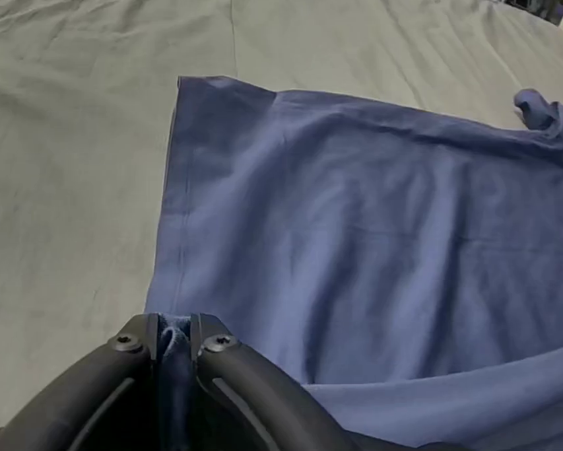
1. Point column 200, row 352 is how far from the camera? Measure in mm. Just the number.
87
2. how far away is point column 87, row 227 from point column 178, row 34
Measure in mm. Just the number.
268
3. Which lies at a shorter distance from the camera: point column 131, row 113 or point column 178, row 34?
point column 131, row 113
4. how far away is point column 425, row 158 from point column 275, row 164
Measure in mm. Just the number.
155
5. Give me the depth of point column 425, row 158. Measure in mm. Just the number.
346
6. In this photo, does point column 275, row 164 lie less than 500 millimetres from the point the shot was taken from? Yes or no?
Yes
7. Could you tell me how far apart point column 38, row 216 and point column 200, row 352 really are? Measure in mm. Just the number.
194
